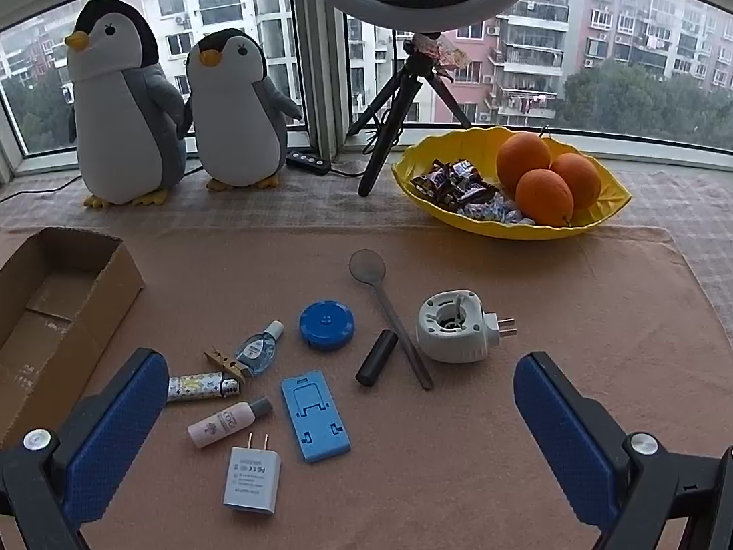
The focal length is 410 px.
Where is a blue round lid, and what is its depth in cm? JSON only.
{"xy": [326, 325], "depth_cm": 36.7}
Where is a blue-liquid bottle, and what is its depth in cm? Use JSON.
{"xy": [259, 345], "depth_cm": 35.0}
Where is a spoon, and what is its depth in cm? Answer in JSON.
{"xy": [387, 304], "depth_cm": 39.0}
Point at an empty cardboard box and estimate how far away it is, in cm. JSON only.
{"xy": [35, 331], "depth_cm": 37.7}
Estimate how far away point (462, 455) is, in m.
0.28
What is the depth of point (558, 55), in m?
0.53
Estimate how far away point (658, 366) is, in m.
0.30
